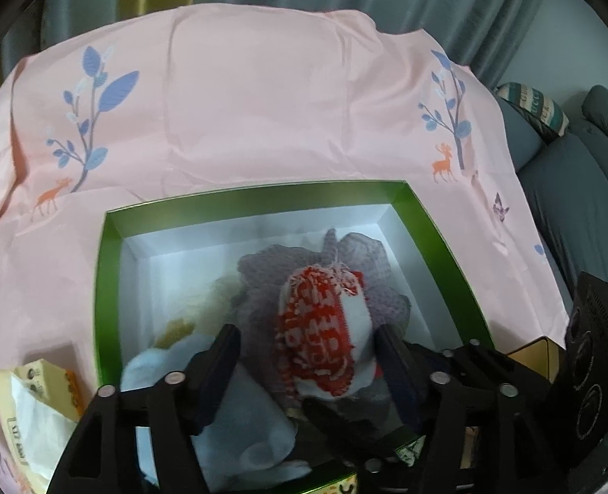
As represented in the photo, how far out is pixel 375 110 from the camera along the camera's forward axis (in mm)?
341

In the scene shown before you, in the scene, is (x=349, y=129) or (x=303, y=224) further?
(x=349, y=129)

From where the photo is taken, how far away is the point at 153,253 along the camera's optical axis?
198mm

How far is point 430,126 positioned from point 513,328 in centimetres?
34.9

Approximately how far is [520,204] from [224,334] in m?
0.61

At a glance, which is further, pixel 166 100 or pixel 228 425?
pixel 166 100

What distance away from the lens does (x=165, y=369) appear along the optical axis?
0.10m

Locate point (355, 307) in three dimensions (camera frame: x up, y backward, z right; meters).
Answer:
(-0.027, -0.109, 0.023)

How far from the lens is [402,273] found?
0.26 meters

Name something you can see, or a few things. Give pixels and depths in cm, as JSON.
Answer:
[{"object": "lilac cloth", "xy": [364, 264], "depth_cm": 16.7}, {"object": "green box", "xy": [106, 277], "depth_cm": 13.0}]

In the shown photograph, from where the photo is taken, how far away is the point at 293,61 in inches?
10.80

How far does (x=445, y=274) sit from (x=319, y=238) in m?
0.13

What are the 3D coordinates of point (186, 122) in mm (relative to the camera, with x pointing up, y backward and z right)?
(160, -269, -148)

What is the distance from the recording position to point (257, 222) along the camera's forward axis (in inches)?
8.47

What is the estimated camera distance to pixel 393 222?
0.851 feet

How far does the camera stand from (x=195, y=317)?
17.1cm

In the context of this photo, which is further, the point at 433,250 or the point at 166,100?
the point at 166,100

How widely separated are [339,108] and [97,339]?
37.7cm
